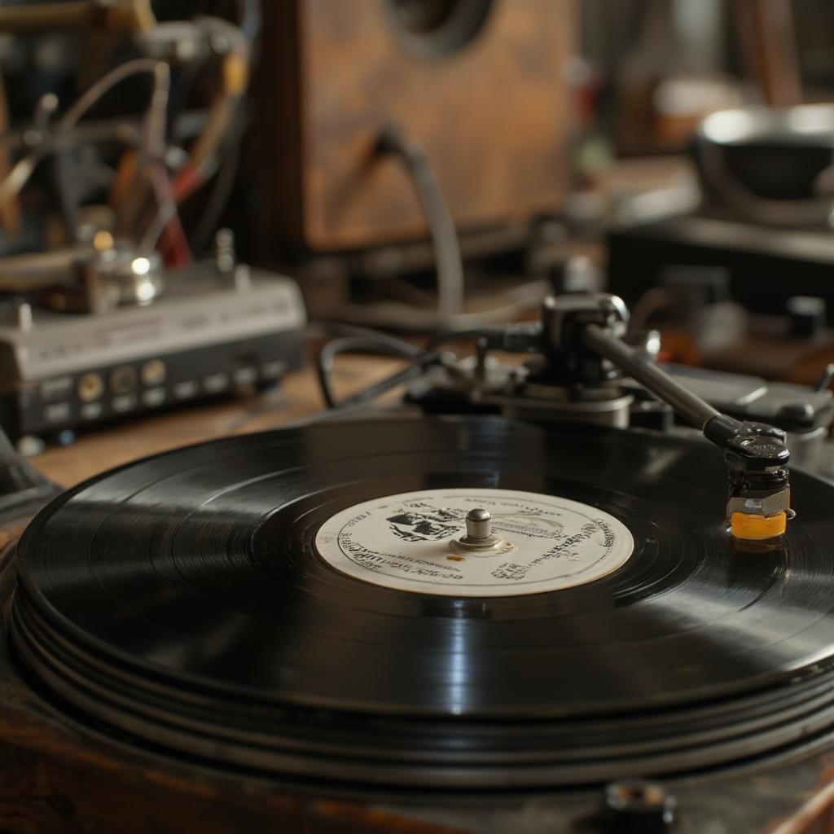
Would you say the white record label lies more than 290 mm from where the camera is? yes
The black cable @ (374, 349) nearer to the lens than the spot at pixel (191, 590)? no
What's the z-distance of the spot at pixel (206, 688) from the camera (mm)? roughly 579 mm
In the actual world, the white record label @ (495, 570) is how far from the black cable @ (374, 349) (mm)? roughly 296 mm
Depth to the spot at pixel (6, 319), please. [mm] roughly 851 mm
what depth is the spot at pixel (394, 173) at
[mm] roughly 1128 mm
